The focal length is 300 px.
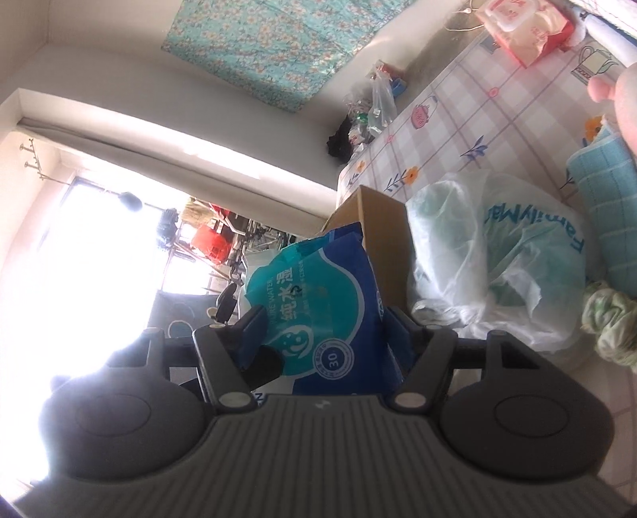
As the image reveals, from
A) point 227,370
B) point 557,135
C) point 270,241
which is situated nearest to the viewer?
point 227,370

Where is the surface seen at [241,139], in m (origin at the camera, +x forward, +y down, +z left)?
(1.703, -0.651, 0.504)

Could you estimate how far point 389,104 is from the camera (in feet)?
5.111

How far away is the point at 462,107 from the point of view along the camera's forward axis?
0.421 metres

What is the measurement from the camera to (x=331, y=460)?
41 mm

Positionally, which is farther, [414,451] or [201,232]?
[201,232]

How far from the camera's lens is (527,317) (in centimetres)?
17.6

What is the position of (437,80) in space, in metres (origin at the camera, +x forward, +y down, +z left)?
(0.500, -0.331, -0.229)

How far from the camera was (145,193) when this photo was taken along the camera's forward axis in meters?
2.434

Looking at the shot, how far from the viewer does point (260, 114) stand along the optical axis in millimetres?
1876

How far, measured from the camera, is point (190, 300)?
8.398 ft

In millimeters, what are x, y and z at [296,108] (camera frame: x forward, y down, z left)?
(1975, -984, 197)

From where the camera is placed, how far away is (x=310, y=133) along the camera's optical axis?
6.658 ft

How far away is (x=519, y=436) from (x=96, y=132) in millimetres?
2230

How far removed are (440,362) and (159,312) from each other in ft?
9.264

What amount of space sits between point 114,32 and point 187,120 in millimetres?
1087

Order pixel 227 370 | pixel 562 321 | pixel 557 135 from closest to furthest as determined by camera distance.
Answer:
pixel 227 370
pixel 562 321
pixel 557 135

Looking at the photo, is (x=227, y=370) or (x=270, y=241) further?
(x=270, y=241)

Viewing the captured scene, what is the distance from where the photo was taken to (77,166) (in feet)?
7.968

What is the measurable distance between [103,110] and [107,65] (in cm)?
51.2

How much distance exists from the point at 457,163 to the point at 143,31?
2.236 meters

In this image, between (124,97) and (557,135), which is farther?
(124,97)

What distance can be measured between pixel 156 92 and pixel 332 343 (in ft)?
6.754
